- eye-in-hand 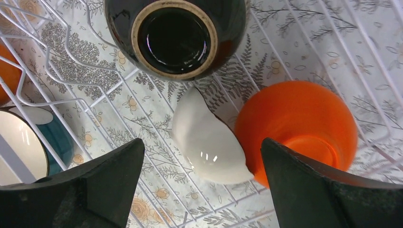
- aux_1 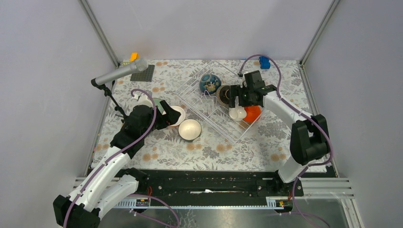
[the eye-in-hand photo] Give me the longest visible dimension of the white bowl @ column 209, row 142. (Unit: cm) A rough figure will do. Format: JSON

{"value_cm": 9}

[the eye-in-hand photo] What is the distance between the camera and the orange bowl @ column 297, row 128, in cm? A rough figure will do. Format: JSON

{"value_cm": 15}

